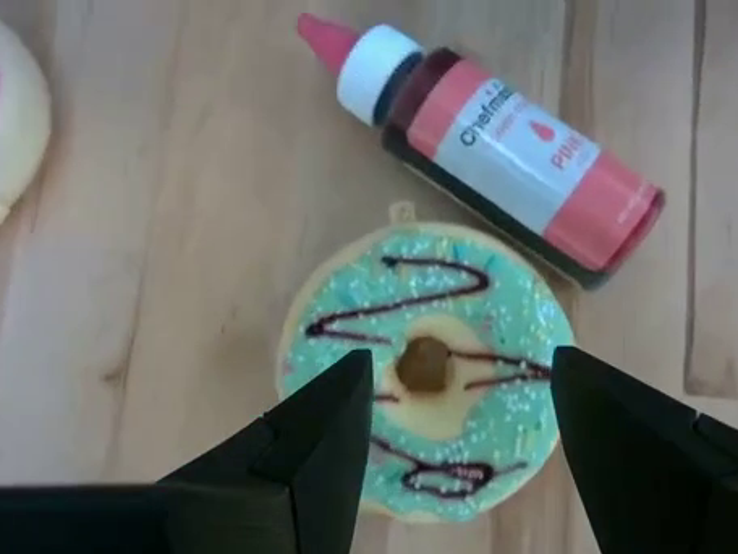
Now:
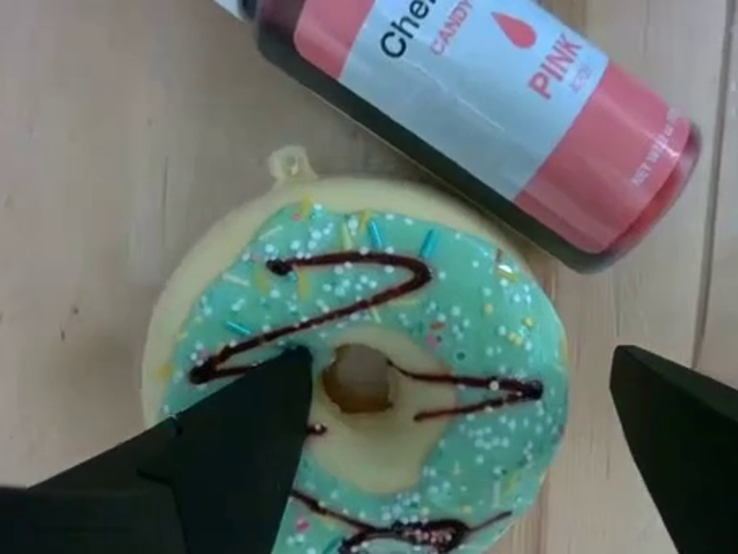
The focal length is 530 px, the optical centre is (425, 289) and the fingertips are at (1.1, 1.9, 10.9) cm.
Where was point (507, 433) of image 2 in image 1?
[529, 401]
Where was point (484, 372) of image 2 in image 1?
[517, 354]
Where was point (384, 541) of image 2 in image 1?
[434, 475]
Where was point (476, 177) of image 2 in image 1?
[519, 222]
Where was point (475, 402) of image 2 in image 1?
[508, 375]
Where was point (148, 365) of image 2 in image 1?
[285, 325]
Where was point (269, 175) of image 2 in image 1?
[387, 218]
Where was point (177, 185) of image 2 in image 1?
[316, 229]
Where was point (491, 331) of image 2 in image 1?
[525, 327]
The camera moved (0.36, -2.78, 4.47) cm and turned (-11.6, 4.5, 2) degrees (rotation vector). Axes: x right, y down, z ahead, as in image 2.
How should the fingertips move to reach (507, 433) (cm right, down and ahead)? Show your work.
In image 1: (529, 401)
Lens distortion: small
Corrected for the turn = (529, 401) rotated by (11.6, -4.5, -2) degrees = (486, 289)
Parallax in y = 289 - 433 = -144 px
Pixels from centre = 289 - 289 = 0 px
Depth = (focal length · move down - pixels from centre · move ahead) / parallax = (530 · (-2.78) - 0 · 4.47) / (-144) = (-1473.4 - 0) / (-144) = -1473.4 / (-144) = 10.2 cm
Right of the camera = (x - centre x) · depth / focal length = (507 - 425) · 10.2 / 530 = 1.6 cm
Down from the camera = (y - centre y) · depth / focal length = (433 - 289) · 10.2 / 530 = 2.8 cm
From the fingertips = (right, down, depth) - fingertips = (1.6, 2.8, 10.2) - (1.1, 1.9, 10.9) = (0.5, 0.9, -0.7) cm
Between the fingers? yes
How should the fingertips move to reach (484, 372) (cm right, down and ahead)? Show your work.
In image 1: (517, 354)
Lens distortion: small
Corrected for the turn = (517, 354) rotated by (11.6, -4.5, -2) degrees = (475, 244)
Parallax in y = 244 - 372 = -128 px
Pixels from centre = 244 - 289 = -45 px
Depth = (focal length · move down - pixels from centre · move ahead) / parallax = (530 · (-2.78) - (-45) · 4.47) / (-128) = (-1473.4 - (-201.15)) / (-128) = -1272.25 / (-128) = 9.9 cm
Right of the camera = (x - centre x) · depth / focal length = (484 - 425) · 9.9 / 530 = 1.1 cm
Down from the camera = (y - centre y) · depth / focal length = (372 - 289) · 9.9 / 530 = 1.6 cm
From the fingertips = (right, down, depth) - fingertips = (1.1, 1.6, 9.9) - (1.1, 1.9, 10.9) = (0.0, -0.3, -1.0) cm
Between the fingers? yes
